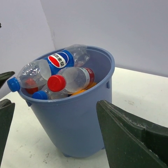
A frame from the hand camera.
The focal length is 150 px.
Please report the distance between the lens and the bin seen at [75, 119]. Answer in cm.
Close to 31.9 cm.

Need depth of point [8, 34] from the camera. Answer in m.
0.763 m, roughly.

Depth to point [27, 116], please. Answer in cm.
I'd say 64.4 cm.

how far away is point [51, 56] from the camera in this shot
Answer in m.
It's about 0.357 m away.

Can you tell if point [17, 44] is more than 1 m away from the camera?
Nope

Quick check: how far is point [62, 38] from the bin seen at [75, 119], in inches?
Roughly 29.4 in in a straight line.

